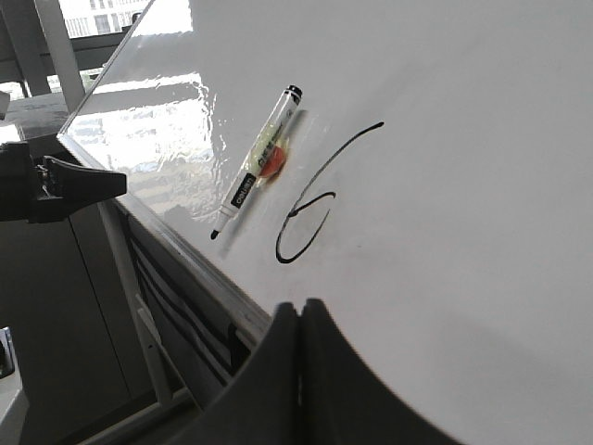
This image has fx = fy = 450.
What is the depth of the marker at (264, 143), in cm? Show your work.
Real size ≈ 13.8 cm
Edges: (212, 239), (296, 87)
Apparent size = √((296 − 212)² + (239 − 87)²) = 174 px
Depth = focal length × real size / apparent size = 450 × 13.8 / 174 = 35.7 cm
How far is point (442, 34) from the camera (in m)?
0.319
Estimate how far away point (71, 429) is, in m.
1.200
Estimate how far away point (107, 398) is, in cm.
122.4
